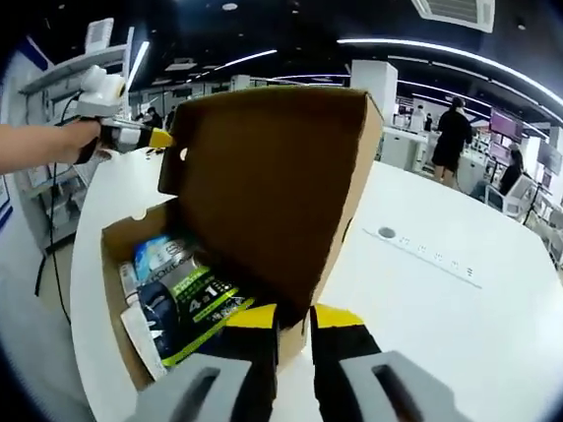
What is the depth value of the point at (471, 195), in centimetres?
181.5 cm or so.
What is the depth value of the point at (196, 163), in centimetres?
27.3 cm or so.
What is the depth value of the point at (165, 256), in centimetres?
27.1 cm or so.
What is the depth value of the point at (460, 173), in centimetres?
191.7 cm or so.
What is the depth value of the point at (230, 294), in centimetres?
17.6 cm or so.
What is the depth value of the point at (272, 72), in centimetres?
561.9 cm or so.
